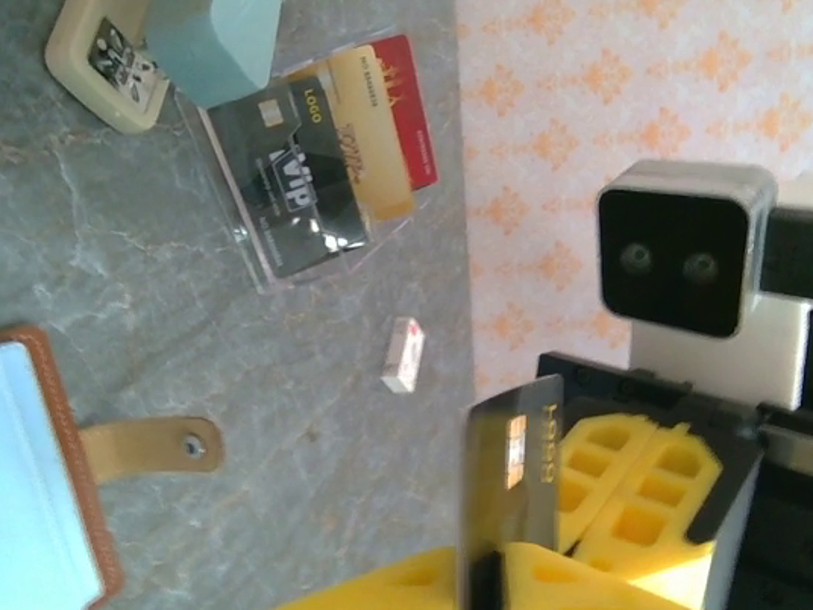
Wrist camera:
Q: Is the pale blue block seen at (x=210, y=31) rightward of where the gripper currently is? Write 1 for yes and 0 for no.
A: 0
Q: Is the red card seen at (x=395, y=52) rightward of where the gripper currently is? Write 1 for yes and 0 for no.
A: 0
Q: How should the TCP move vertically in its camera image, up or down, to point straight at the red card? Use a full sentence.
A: Going by the hand-eye camera, the hand must shift toward the red card up.
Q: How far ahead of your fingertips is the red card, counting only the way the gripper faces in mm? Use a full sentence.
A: Measured along the approach axis, the fingertips are short of the red card by 298 millimeters.
